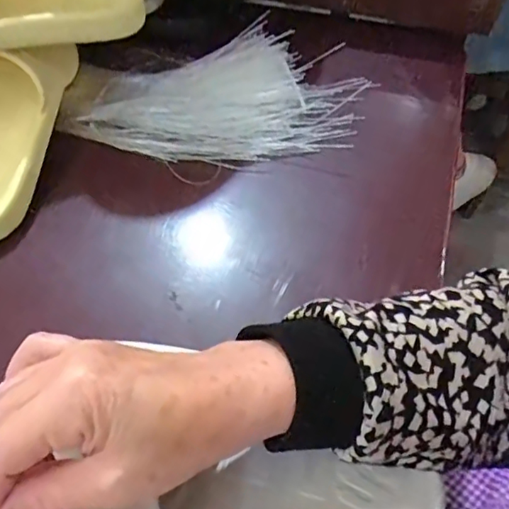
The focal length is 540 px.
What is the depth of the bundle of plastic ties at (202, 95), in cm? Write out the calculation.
Endpoints: (55, 129), (371, 81)
Actual span ≈ 29.4 cm
Span in the image = √((371 - 55)² + (129 - 81)²) = 320 px
Distance = focal length × actual span / span in the image = 540 × 29.4 / 320 = 49.6 cm
